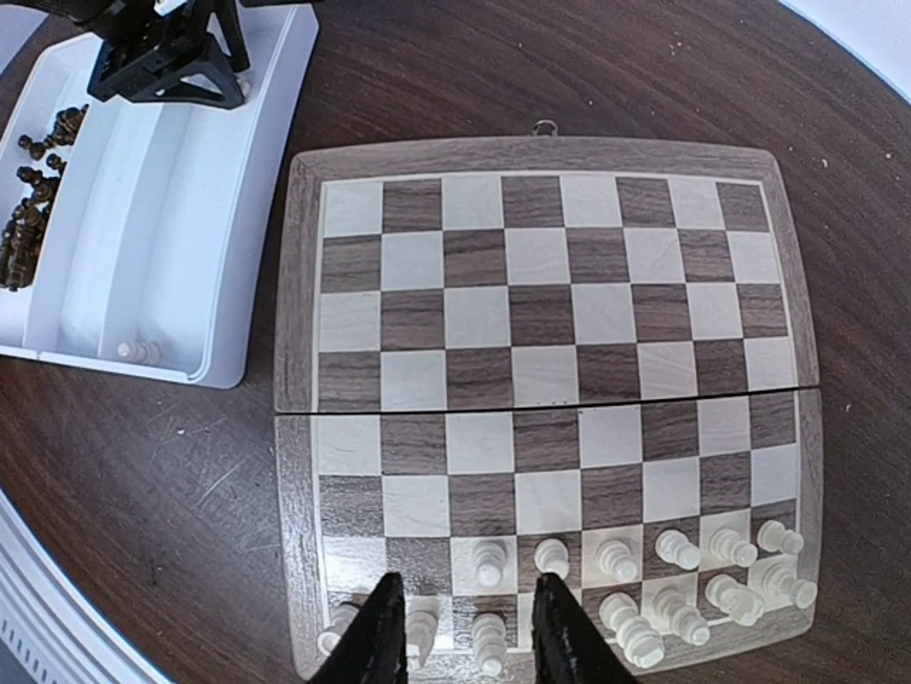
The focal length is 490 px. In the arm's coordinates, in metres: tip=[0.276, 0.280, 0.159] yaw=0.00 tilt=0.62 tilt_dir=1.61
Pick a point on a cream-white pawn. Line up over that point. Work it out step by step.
Cream-white pawn: at (735, 599)
Going straight down, the gripper lands at: (478, 512)
Offset right in the picture ≈ 0.119 m
Offset up in the picture ≈ -0.049 m
Picture right, in the arm's axes = (cos(yaw), sin(yaw)) = (cos(0.00), sin(0.00)) = (1.000, 0.000)
Picture up, in the arm's axes = (-sin(yaw), cos(yaw)) = (0.000, 1.000)
Move = offset right * picture right + offset up * picture up = 0.119 * (1.000, 0.000) + (-0.049) * (0.000, 1.000) = (0.119, -0.049) m
New position = tip + move = (0.276, 0.280) + (0.119, -0.049) = (0.395, 0.231) m
Distance to move = sqrt(0.119^2 + (-0.049)^2) = 0.129 m
Already lined up (within 0.02 m)? 0.129 >= 0.02, so no
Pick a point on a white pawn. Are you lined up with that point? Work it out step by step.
White pawn: at (675, 549)
Going straight down, the gripper lands at: (478, 512)
Offset right in the picture ≈ 0.090 m
Offset up in the picture ≈ -0.021 m
Picture right, in the arm's axes = (cos(yaw), sin(yaw)) = (cos(0.00), sin(0.00)) = (1.000, 0.000)
Picture up, in the arm's axes = (-sin(yaw), cos(yaw)) = (0.000, 1.000)
Move = offset right * picture right + offset up * picture up = 0.090 * (1.000, 0.000) + (-0.021) * (0.000, 1.000) = (0.090, -0.021) m
New position = tip + move = (0.276, 0.280) + (0.090, -0.021) = (0.366, 0.259) m
Distance to move = sqrt(0.090^2 + (-0.021)^2) = 0.092 m
Lined up (within 0.02 m)? 0.092 >= 0.02, so no
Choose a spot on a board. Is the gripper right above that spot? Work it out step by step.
Board: at (543, 338)
Going straight down, the gripper lands at: (478, 512)
Offset right in the picture ≈ 0.032 m
Offset up in the picture ≈ 0.080 m
Picture right, in the arm's axes = (cos(yaw), sin(yaw)) = (cos(0.00), sin(0.00)) = (1.000, 0.000)
Picture up, in the arm's axes = (-sin(yaw), cos(yaw)) = (0.000, 1.000)
Move = offset right * picture right + offset up * picture up = 0.032 * (1.000, 0.000) + 0.080 * (0.000, 1.000) = (0.032, 0.080) m
New position = tip + move = (0.276, 0.280) + (0.032, 0.080) = (0.308, 0.360) m
Distance to move = sqrt(0.032^2 + 0.080^2) = 0.086 m
Lined up (within 0.02 m)? 0.086 >= 0.02, so no
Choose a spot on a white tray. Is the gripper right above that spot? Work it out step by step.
White tray: at (153, 248)
Going straight down, the gripper lands at: (478, 512)
Offset right in the picture ≈ -0.205 m
Offset up in the picture ≈ 0.148 m
Picture right, in the arm's axes = (cos(yaw), sin(yaw)) = (cos(0.00), sin(0.00)) = (1.000, 0.000)
Picture up, in the arm's axes = (-sin(yaw), cos(yaw)) = (0.000, 1.000)
Move = offset right * picture right + offset up * picture up = -0.205 * (1.000, 0.000) + 0.148 * (0.000, 1.000) = (-0.205, 0.148) m
New position = tip + move = (0.276, 0.280) + (-0.205, 0.148) = (0.071, 0.428) m
Distance to move = sqrt((-0.205)^2 + 0.148^2) = 0.253 m
Lined up (within 0.02 m)? 0.253 >= 0.02, so no
